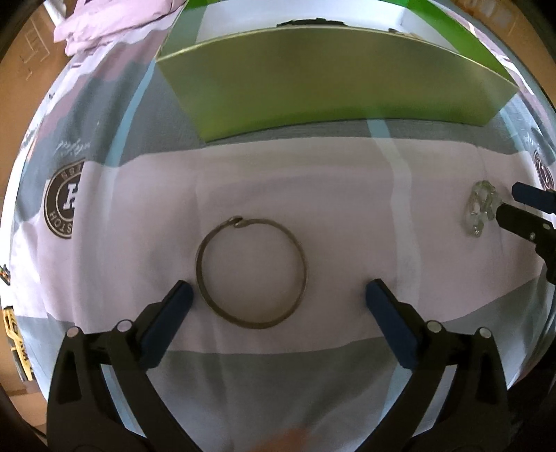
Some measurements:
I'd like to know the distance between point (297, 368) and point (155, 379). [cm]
approx 9 cm
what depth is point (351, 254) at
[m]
It's about 0.11 m away.
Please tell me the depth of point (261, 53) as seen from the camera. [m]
Point (261, 53) sits about 0.07 m away.
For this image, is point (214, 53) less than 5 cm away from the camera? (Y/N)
N
